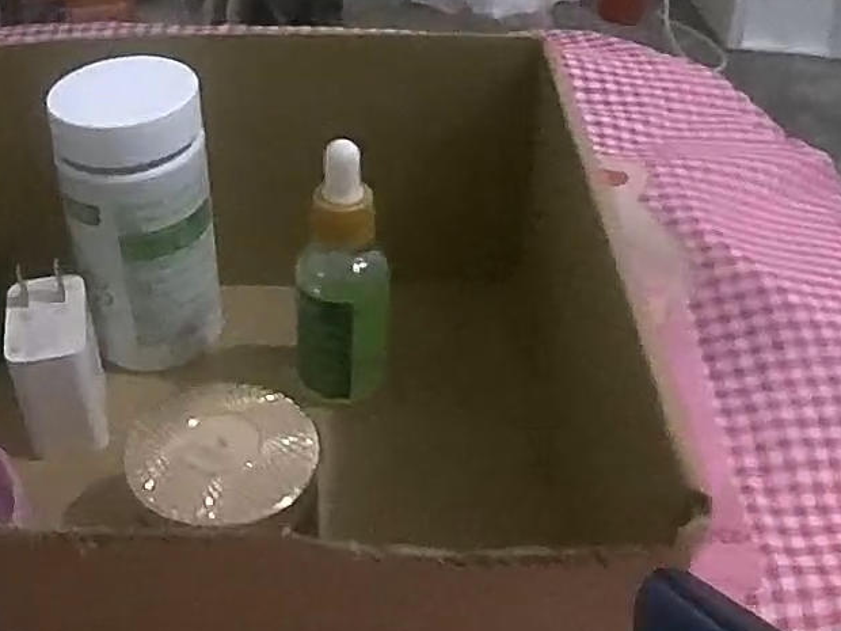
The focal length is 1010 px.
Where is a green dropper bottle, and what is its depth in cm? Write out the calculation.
Pixel: (339, 278)
Endpoints: (296, 272), (389, 272)
Size in pixels = 389 - 296 = 93 px
True size: about 3.0 cm
Depth = focal length * true size / size in pixels = 1010 * 3.0 / 93 = 32.6 cm
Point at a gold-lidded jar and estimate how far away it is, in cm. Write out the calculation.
Pixel: (217, 455)
Endpoints: (124, 463), (319, 450)
Size in pixels = sqrt((319 - 124)^2 + (463 - 450)^2) = 195 px
True size: about 5.5 cm
Depth = focal length * true size / size in pixels = 1010 * 5.5 / 195 = 28.5 cm
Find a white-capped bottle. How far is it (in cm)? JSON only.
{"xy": [139, 224], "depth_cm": 32.1}
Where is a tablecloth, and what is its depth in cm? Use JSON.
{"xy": [825, 443], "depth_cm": 32.8}
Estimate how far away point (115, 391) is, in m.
0.357
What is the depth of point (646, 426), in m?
0.208
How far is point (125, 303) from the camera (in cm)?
34.2
